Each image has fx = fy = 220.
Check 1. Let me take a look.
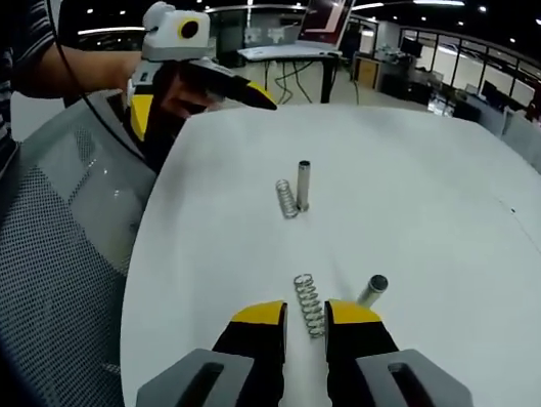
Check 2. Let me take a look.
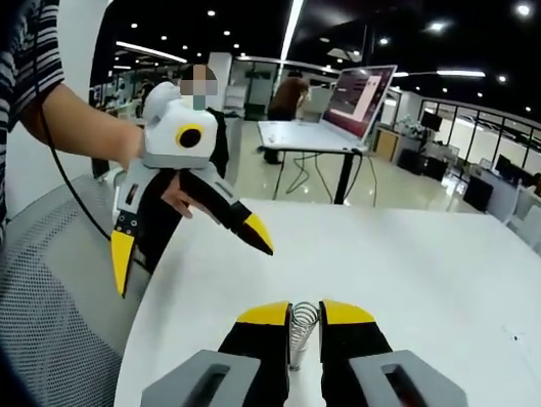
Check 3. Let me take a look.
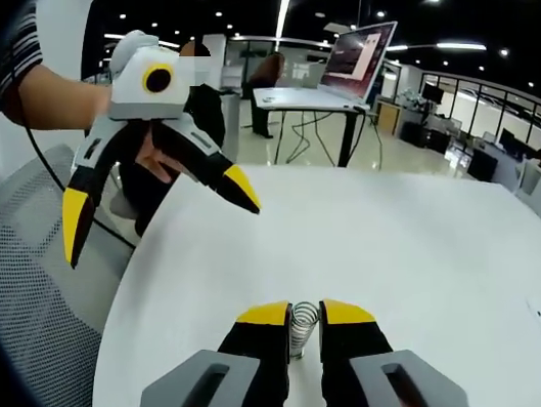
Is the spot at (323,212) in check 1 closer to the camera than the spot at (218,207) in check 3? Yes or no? Yes.
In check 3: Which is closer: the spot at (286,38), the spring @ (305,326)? The spring @ (305,326).
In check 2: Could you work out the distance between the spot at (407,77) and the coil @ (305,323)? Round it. 656 centimetres.
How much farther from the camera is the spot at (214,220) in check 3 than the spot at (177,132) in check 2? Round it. 13 centimetres.
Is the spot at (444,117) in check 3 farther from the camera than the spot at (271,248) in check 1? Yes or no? Yes.
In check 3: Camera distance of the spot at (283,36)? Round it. 446 centimetres.
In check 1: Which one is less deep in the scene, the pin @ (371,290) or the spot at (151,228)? The pin @ (371,290).
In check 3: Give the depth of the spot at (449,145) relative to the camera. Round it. 369 centimetres.
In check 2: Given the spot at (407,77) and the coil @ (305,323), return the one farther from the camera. The spot at (407,77).
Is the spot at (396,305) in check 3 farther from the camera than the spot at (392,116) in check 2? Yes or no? No.
